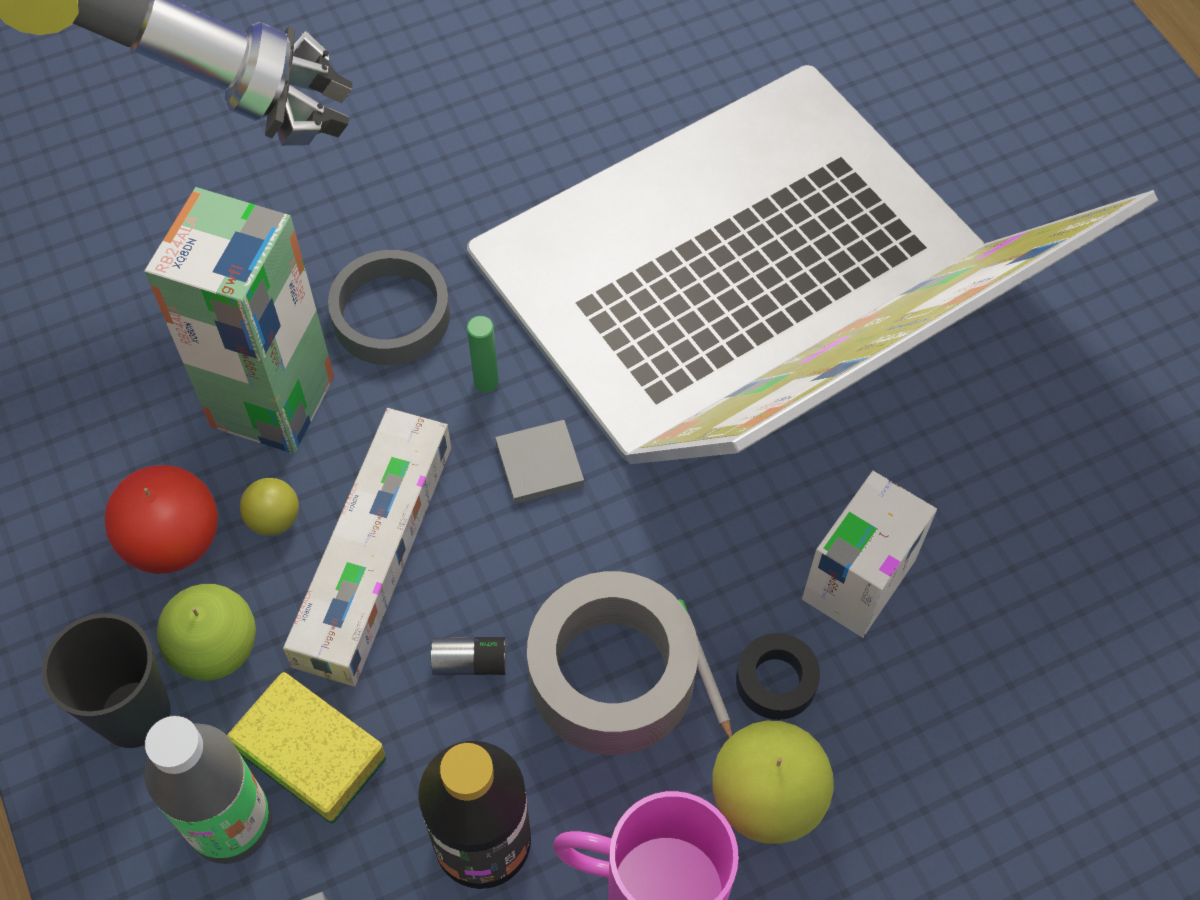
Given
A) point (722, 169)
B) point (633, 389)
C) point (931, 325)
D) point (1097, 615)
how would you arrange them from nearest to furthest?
point (931, 325) → point (1097, 615) → point (633, 389) → point (722, 169)

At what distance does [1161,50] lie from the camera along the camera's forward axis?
1.376m

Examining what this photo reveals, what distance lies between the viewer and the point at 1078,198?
1.297m

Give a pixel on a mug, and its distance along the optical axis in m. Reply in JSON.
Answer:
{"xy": [661, 851], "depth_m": 1.030}

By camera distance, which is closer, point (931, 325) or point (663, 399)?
point (931, 325)

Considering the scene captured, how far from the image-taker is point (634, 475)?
1170mm

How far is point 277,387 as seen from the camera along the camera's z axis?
1.103m

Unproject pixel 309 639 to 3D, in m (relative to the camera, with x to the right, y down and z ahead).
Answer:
(-0.196, 0.128, 1.065)

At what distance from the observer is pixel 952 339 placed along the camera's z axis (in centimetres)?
122.9

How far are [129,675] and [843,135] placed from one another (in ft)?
2.330

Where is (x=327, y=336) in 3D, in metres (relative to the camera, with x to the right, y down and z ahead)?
(-0.212, -0.089, 1.228)

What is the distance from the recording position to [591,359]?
1205mm

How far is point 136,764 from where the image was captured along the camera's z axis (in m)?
1.061

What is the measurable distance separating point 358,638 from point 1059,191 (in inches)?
26.88

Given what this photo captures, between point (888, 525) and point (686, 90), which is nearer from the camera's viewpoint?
point (888, 525)

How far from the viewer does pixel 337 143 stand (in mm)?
1321

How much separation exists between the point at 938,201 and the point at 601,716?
529 mm

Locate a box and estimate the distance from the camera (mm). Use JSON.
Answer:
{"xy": [867, 553], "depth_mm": 1046}

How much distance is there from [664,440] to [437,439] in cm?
16.5
